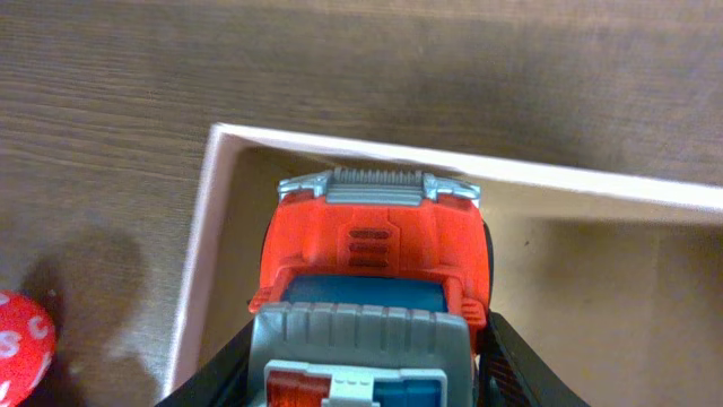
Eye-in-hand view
pixel 136,112 distance to camera: 0.224 m
pixel 155,336 distance to camera: 0.210 m
estimated depth of pixel 34,247: 0.222 m
pixel 519,39 camera depth: 0.199 m
sensor-to-pixel 481,143 distance: 0.197 m
sensor-to-pixel 297,23 distance: 0.219 m
camera-to-pixel 685,22 distance: 0.191 m
real distance pixel 481,143 to pixel 34,247: 0.272 m
